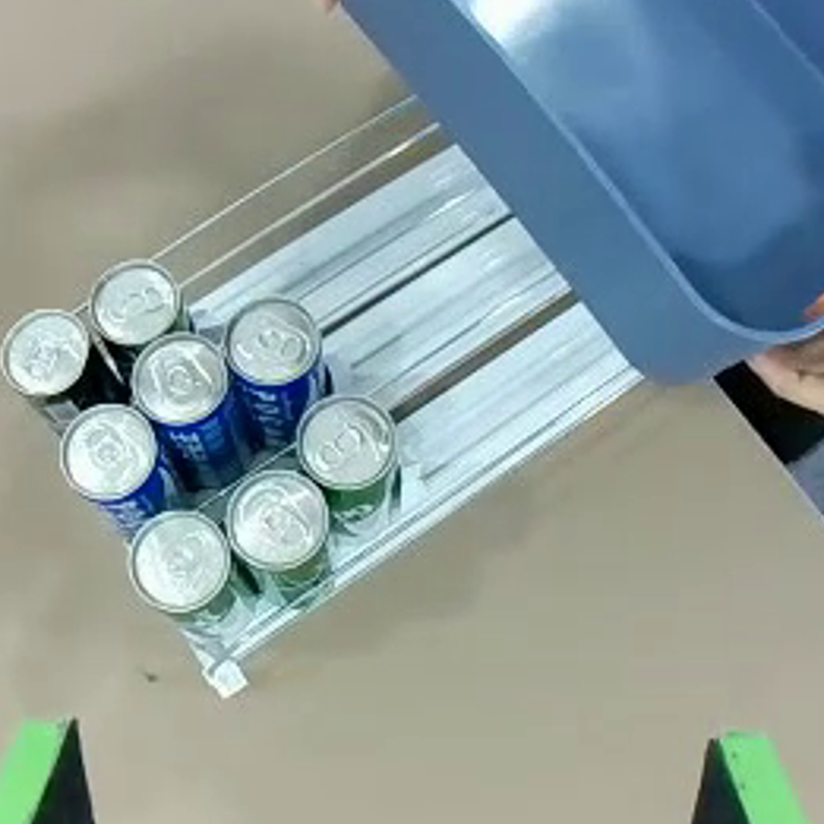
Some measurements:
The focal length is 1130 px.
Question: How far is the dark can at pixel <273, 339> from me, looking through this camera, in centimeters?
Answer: 59.7 cm

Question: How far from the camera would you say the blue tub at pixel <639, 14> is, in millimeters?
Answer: 548 mm

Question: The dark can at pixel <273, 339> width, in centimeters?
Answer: 4.6 cm

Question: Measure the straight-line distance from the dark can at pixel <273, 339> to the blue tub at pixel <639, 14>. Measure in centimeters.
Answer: 25.8 cm

